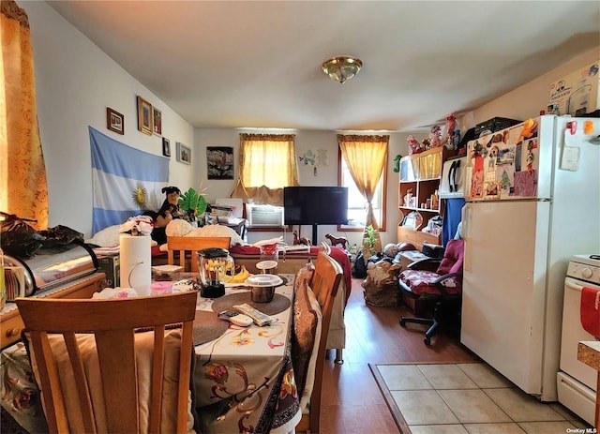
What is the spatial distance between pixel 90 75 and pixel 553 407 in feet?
12.2

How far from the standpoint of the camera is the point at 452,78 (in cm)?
277

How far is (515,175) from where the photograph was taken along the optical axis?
6.28 feet

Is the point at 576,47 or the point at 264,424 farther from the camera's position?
the point at 576,47

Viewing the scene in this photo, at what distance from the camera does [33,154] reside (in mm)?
1599

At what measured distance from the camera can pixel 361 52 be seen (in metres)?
2.28

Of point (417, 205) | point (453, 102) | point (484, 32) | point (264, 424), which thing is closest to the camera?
point (264, 424)

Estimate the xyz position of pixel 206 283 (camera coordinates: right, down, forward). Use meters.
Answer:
(-0.46, 0.33, 1.51)

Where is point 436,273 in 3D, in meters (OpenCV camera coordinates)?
(1.40, 0.58, 3.14)

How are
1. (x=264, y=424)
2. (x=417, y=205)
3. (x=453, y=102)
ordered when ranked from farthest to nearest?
(x=417, y=205) > (x=453, y=102) > (x=264, y=424)

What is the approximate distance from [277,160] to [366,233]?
1875 mm

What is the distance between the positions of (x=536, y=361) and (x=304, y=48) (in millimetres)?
2533

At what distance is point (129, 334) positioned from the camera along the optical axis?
734 mm

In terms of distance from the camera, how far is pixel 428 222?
425 centimetres

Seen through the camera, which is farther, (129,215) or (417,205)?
(417,205)

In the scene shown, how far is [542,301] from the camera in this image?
5.90 feet

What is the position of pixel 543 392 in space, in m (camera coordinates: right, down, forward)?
(1.45, 1.05, 1.82)

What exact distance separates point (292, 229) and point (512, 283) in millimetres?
3519

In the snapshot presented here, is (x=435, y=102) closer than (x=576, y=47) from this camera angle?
No

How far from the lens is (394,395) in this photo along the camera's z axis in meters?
1.92

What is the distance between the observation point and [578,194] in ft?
5.82

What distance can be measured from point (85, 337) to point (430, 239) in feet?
12.9

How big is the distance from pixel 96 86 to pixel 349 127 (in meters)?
3.44
